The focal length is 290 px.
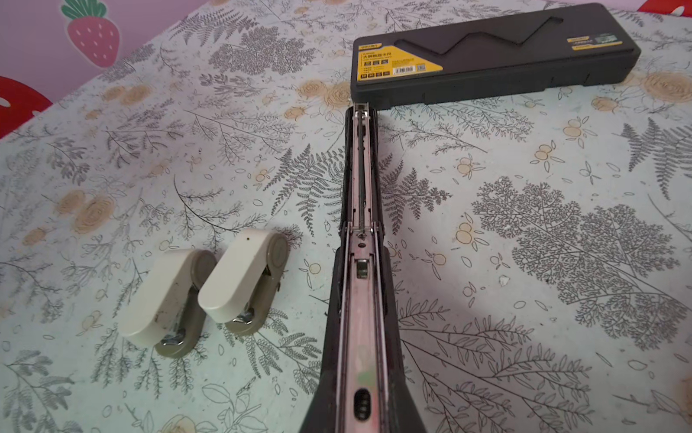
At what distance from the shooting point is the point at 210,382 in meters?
0.186

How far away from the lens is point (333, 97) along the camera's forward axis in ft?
1.037

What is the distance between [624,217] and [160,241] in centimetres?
35.2

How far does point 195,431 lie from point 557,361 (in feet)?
0.685

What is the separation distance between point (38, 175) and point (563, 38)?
1.808 feet

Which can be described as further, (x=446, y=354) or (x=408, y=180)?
(x=408, y=180)

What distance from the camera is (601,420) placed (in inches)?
5.32

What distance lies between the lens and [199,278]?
0.209 meters

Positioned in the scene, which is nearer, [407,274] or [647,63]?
[407,274]

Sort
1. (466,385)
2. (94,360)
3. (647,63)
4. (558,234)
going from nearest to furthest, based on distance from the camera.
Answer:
(466,385) → (558,234) → (94,360) → (647,63)

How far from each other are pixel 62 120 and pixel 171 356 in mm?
376

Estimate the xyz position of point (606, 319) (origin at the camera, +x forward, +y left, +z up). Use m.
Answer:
(0.157, -0.150, -0.055)

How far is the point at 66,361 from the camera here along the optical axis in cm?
21.4

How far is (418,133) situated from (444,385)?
0.191 meters

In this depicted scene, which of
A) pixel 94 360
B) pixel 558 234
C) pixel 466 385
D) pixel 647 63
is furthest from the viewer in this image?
pixel 647 63

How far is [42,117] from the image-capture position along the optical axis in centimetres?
41.0

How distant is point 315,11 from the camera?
1.418ft

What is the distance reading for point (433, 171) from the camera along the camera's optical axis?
237 mm

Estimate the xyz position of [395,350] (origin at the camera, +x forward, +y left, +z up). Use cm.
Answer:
(8.7, -1.5, -3.8)

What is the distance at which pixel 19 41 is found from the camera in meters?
0.424

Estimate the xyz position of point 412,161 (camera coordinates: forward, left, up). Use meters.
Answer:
(0.248, -0.057, 0.044)

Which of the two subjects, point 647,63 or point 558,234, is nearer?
point 558,234

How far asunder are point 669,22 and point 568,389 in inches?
14.41
